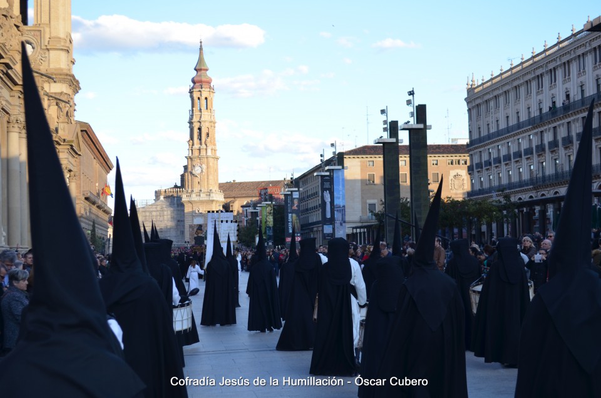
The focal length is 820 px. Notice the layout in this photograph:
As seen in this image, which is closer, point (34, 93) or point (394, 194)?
point (34, 93)

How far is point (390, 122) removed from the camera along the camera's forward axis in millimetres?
32469

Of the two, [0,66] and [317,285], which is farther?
[0,66]

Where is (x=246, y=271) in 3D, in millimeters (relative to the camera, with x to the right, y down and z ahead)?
(-4292, 5797, 65375)

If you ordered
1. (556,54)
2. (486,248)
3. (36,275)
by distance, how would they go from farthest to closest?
(556,54)
(486,248)
(36,275)

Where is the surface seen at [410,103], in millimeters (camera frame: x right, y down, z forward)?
(4103, -3566, 30453)

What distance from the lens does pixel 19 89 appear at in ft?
107

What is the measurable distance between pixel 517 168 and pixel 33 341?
220ft

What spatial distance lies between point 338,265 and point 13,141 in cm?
2465

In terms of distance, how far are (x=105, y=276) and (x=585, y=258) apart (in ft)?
12.6

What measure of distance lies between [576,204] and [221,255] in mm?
14949

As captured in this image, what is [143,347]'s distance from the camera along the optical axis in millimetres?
6520

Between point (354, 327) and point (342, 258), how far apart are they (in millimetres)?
947

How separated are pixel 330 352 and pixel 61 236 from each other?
311 inches

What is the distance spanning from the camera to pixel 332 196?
4172 cm

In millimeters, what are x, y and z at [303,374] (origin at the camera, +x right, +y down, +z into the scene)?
(38, 2391, 11102)

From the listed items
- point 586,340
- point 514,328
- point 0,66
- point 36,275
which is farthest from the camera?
point 0,66

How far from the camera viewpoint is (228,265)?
19688 mm

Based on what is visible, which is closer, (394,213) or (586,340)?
(586,340)

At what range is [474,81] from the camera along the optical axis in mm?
78812

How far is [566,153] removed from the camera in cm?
5866

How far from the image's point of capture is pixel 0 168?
29453 mm

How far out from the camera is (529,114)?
65750mm
